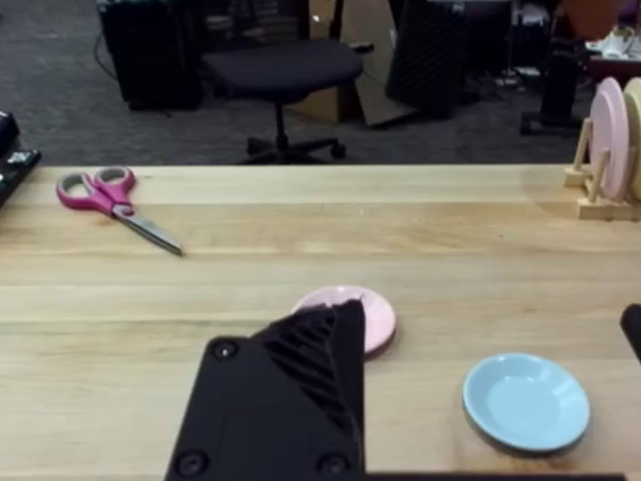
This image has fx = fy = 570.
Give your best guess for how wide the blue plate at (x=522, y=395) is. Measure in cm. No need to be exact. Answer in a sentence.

The breadth of the blue plate at (x=522, y=395) is about 8 cm.

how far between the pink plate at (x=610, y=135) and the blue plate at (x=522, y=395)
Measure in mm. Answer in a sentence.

distance from the pink plate at (x=610, y=135) to the blue plate at (x=522, y=395) is roughly 278 mm

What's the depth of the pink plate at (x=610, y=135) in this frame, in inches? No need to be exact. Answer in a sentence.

The camera sees the pink plate at (x=610, y=135) at a depth of 21 in.

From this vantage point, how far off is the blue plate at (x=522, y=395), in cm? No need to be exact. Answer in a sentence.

The camera is separated from the blue plate at (x=522, y=395) by 38 cm.

